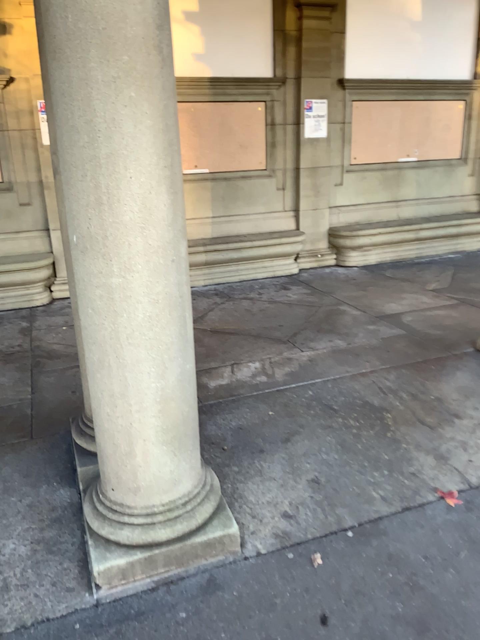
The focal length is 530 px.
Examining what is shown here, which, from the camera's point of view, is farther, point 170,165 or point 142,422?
point 142,422

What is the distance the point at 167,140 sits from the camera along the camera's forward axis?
1712mm

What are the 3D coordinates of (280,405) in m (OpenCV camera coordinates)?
(0.25, 0.57, 3.28)

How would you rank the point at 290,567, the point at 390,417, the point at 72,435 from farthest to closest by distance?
the point at 390,417
the point at 72,435
the point at 290,567

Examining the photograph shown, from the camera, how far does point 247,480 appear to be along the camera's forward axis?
101 inches

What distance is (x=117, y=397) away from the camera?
1902mm

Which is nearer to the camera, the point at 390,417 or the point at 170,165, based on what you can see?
the point at 170,165

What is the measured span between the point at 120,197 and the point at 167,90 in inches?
14.7

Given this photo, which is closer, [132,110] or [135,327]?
[132,110]

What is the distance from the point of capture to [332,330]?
177 inches

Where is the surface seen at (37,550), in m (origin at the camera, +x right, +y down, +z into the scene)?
(-0.83, 0.97, 2.17)

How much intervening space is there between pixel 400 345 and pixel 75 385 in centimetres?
244

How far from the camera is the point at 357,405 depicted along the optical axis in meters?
3.25

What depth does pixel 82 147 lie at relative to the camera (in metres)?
1.65

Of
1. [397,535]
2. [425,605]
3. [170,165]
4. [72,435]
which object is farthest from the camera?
[72,435]

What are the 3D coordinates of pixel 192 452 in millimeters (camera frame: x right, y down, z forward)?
(-183, 550, 2084)

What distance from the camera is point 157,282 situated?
180 cm

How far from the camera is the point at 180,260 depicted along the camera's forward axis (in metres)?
1.87

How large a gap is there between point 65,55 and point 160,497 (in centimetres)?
157

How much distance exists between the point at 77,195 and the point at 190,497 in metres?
1.22

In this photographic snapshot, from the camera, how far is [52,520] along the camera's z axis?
91.7 inches

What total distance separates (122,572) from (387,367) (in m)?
2.36

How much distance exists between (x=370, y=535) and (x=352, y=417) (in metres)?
0.96
